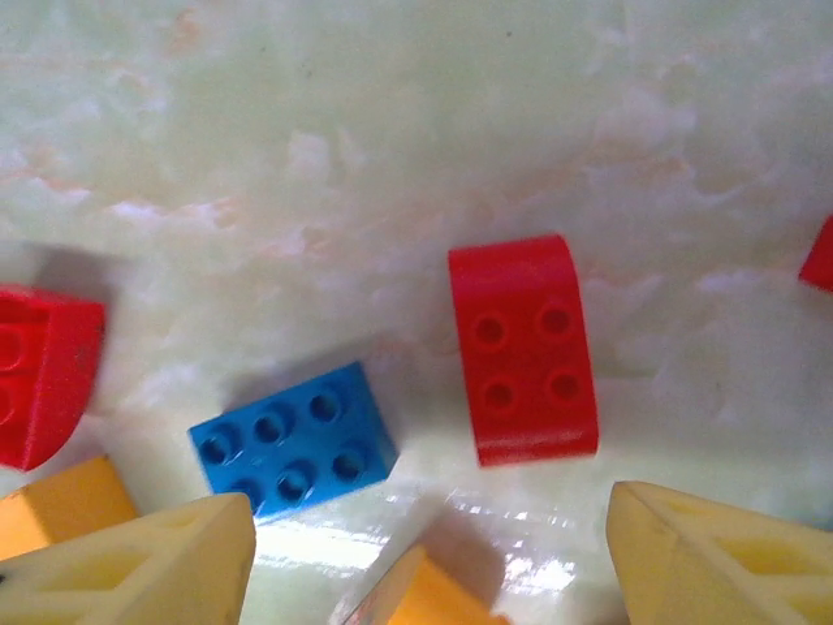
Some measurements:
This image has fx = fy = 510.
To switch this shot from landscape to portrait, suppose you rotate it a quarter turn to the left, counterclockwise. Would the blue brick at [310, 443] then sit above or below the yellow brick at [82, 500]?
above
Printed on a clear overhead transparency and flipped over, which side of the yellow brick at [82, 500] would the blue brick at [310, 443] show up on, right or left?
left
